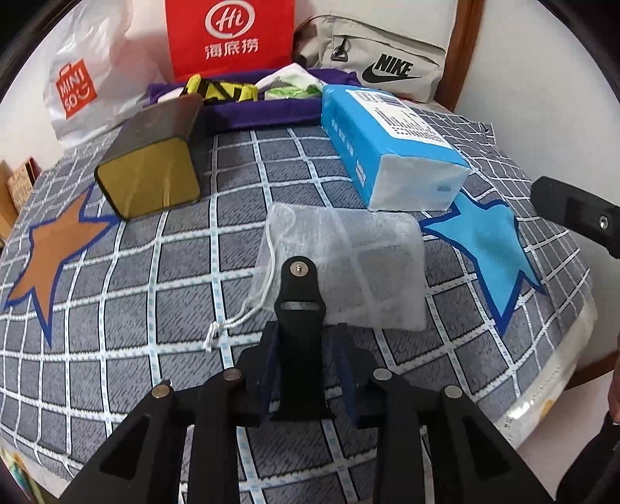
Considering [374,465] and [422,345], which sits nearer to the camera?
[374,465]

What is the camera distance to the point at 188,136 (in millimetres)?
130

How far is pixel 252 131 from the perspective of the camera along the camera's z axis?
23.3 cm

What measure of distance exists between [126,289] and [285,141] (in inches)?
7.90

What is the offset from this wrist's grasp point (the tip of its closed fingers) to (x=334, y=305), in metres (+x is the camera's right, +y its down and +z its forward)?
(0.016, -0.015, 0.002)

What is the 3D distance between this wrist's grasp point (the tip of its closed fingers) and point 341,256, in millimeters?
52

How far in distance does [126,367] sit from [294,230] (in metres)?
0.139

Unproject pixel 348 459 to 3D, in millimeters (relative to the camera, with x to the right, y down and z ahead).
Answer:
(20, 93, 88)

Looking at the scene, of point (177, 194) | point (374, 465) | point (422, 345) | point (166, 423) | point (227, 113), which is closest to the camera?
point (166, 423)

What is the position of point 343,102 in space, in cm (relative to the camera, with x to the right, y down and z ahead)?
(3.4, -14.9, 17.4)

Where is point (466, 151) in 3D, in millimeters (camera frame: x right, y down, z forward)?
(242, -179, 267)

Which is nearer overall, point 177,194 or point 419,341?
point 419,341

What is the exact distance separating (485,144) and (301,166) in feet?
1.361

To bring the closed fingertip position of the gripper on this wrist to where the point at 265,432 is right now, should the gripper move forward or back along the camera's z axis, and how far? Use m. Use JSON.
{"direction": "back", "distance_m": 0.036}

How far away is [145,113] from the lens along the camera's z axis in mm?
151

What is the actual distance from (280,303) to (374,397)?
7.1 cm

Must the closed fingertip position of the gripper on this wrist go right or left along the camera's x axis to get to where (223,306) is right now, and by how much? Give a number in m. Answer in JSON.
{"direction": "left", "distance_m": 0.046}

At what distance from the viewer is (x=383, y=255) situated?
0.497ft

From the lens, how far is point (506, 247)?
16.7 centimetres

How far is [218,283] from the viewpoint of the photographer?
0.439 ft

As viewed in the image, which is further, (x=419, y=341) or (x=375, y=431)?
(x=419, y=341)

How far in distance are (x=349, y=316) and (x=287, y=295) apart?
36mm

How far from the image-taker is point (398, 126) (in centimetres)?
15.2

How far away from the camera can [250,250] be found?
0.148 metres

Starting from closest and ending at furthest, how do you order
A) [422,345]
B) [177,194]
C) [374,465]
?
[374,465]
[422,345]
[177,194]

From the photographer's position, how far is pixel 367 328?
0.128 m

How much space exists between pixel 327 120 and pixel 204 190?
150 millimetres
